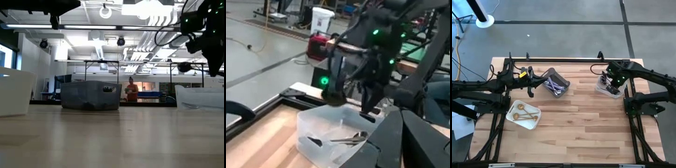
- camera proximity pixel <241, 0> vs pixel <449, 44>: Pixel <449, 44>
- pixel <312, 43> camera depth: 390 cm
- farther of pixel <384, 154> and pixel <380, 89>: Pixel <380, 89>
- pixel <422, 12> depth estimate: 49 cm
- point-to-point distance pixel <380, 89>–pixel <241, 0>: 653 cm
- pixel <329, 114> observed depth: 67 cm
